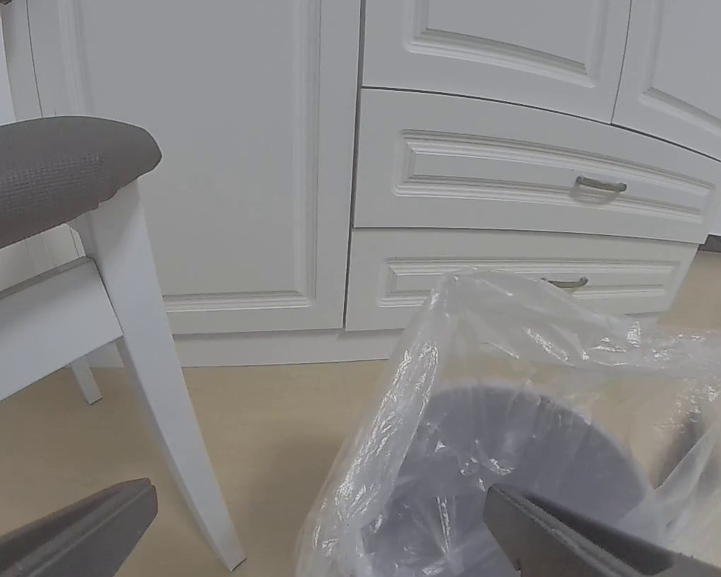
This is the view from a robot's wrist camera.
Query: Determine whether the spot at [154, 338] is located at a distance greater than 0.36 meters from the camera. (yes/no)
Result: No
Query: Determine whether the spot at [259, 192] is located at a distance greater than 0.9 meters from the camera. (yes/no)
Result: No
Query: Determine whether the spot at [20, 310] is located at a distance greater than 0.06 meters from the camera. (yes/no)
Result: Yes
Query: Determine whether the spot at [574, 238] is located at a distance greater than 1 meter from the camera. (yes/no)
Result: No
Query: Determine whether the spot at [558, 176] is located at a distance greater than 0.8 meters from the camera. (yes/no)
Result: No
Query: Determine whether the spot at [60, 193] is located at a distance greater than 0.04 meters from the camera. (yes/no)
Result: Yes
